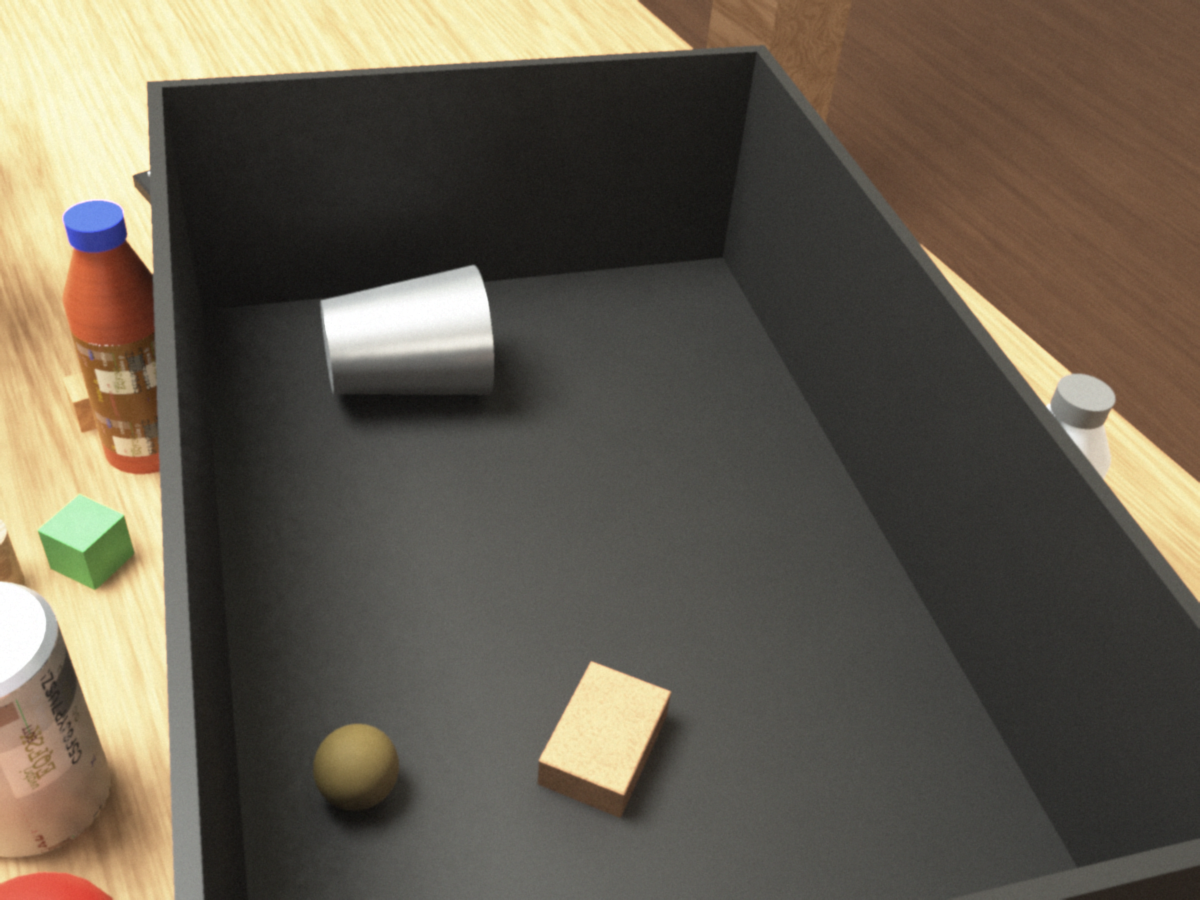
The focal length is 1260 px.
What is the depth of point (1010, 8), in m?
3.171
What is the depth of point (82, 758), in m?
0.561
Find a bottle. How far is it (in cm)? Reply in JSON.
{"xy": [114, 333], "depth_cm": 68.3}
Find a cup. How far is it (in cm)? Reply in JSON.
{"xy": [412, 337], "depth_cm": 76.2}
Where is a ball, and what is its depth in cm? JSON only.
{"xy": [356, 767], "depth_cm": 57.6}
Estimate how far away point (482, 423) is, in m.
0.805
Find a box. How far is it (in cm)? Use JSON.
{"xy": [604, 739], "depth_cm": 61.3}
